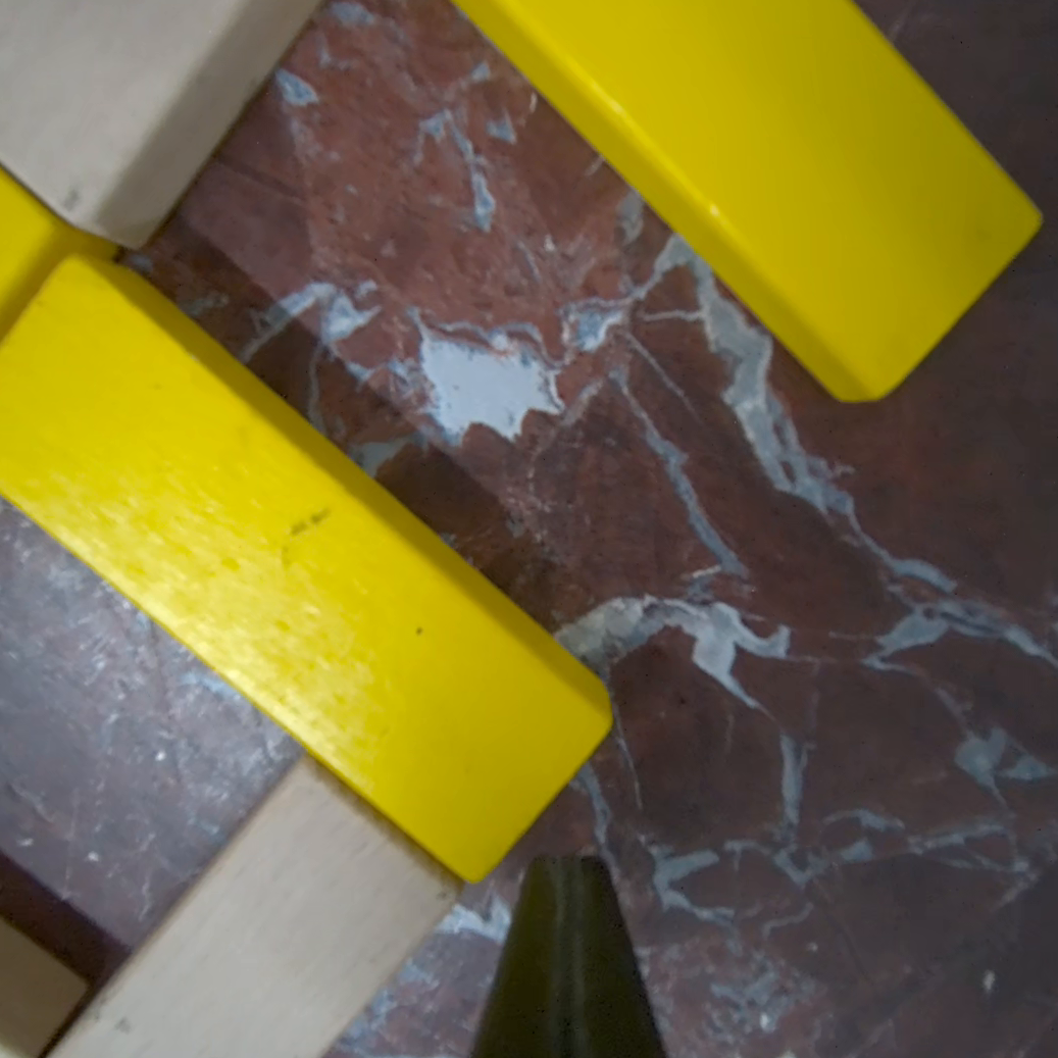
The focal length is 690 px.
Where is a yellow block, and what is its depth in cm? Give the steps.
Pixel: (110, 421)
Opposite edges: (9, 335), (556, 791)
Size in pixels = sqrt((556 - 9)^2 + (791 - 335)^2) = 712 px
Actual size ≈ 9.0 cm
Depth = focal length * actual size / size in pixels = 690 * 9.0 / 712 = 8.7 cm
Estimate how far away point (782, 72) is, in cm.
8.5
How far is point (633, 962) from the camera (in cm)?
7.4
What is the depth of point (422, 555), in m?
0.092
